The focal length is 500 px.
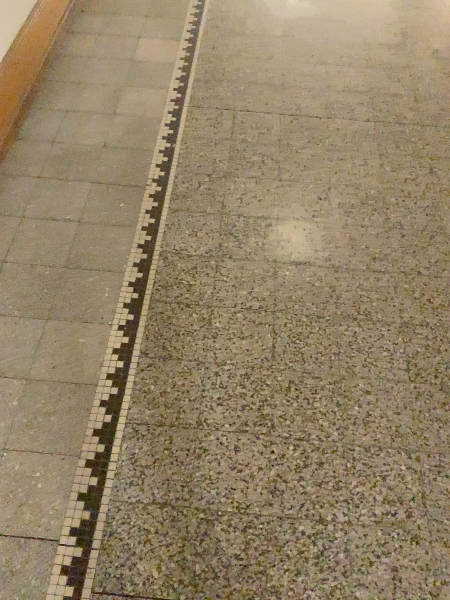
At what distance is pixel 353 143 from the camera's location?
6.78 feet

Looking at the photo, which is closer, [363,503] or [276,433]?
[363,503]

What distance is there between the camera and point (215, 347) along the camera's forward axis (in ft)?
4.93

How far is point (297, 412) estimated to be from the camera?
140 centimetres

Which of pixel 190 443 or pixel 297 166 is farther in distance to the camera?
pixel 297 166

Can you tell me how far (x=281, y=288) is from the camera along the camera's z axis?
164 centimetres

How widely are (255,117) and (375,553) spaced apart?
5.56 ft

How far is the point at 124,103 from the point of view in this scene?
85.1 inches

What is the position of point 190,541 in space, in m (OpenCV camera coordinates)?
(-0.08, 0.60, 1.21)

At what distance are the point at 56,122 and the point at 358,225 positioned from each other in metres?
1.31

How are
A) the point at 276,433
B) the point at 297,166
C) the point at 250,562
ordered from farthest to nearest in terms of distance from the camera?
the point at 297,166 > the point at 276,433 > the point at 250,562

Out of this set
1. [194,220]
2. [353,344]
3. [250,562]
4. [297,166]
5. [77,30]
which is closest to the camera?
[250,562]

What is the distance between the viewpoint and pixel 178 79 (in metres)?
2.27

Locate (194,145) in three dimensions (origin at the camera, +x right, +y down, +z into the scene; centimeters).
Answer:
(-12, -61, 202)

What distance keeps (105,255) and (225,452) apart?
776 millimetres

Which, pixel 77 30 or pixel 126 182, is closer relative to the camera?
pixel 126 182

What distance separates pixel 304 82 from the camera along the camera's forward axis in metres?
2.30

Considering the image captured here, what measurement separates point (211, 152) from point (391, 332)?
1008 mm

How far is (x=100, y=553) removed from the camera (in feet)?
3.89

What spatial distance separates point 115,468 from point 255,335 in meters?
0.56

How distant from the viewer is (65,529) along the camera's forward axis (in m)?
1.21

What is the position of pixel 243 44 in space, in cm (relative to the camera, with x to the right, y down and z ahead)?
(10, -123, 245)

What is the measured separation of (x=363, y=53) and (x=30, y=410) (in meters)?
2.21
